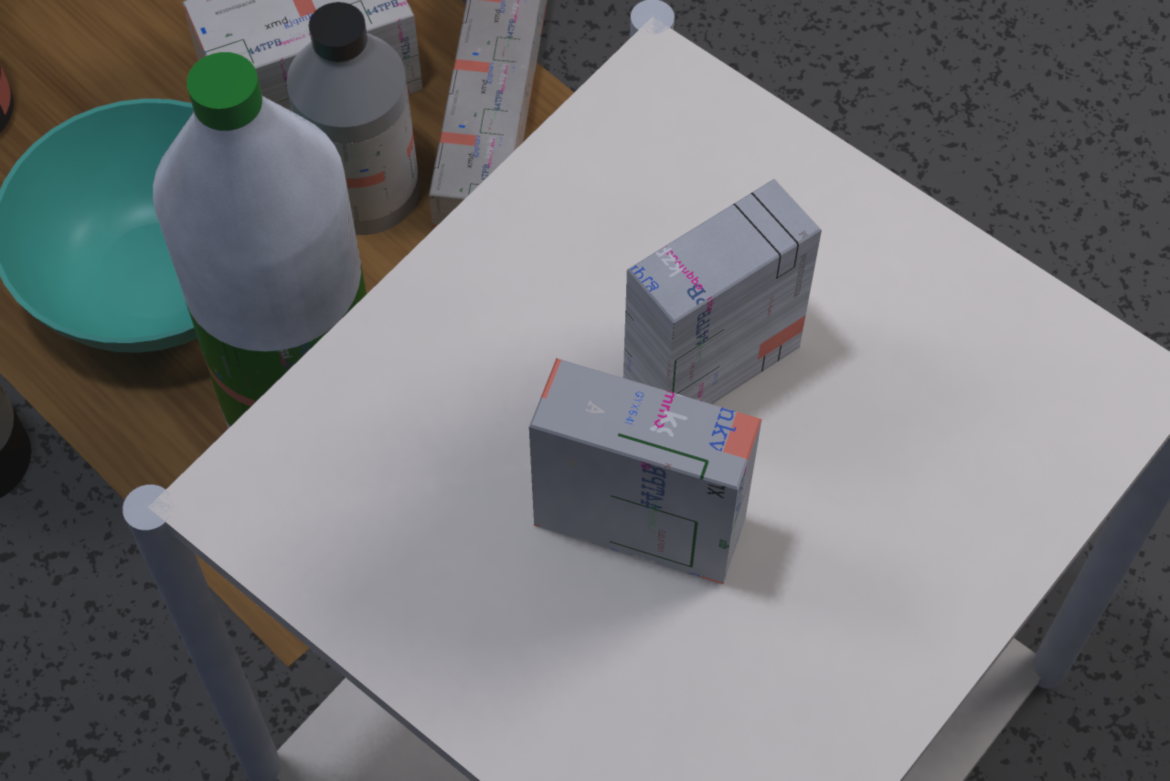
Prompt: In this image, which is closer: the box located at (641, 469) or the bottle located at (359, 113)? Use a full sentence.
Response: In this photo, of the box located at (641, 469) and the bottle located at (359, 113), the one closer to the camera is the box.

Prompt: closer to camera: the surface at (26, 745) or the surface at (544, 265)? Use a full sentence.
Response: The nearer to the camera, of the surface at (26, 745) and the surface at (544, 265), is the surface at (544, 265).

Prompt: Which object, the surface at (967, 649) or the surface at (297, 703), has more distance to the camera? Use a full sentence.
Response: Of the surface at (967, 649) and the surface at (297, 703), the one sitting further away is the surface at (297, 703).

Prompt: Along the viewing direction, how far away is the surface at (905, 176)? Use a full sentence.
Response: The surface at (905, 176) appears at a camera distance of 121.4 cm.

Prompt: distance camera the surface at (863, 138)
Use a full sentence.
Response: The camera is separated from the surface at (863, 138) by 122.8 cm.

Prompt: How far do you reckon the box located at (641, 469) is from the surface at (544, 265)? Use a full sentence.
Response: In the real scene, the box located at (641, 469) and the surface at (544, 265) are separated by 15.1 cm, point to point.

